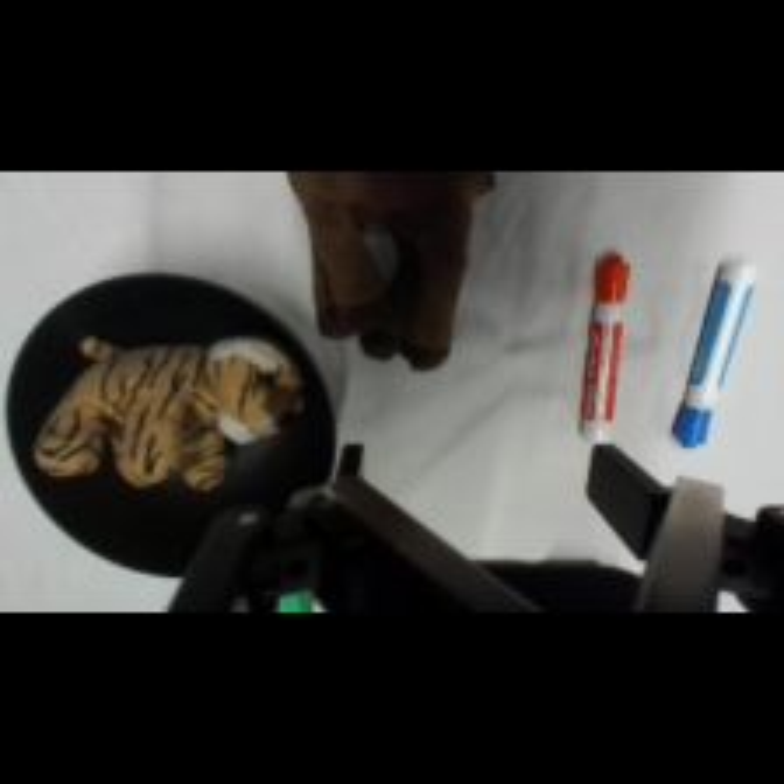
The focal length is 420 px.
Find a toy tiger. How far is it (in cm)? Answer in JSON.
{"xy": [166, 411], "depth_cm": 22.3}
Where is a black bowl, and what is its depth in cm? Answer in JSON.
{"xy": [159, 530], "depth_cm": 26.9}
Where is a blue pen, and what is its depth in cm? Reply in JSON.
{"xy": [733, 288], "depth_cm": 27.8}
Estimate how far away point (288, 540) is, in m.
0.10
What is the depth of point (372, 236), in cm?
26.4
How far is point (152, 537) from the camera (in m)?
0.26
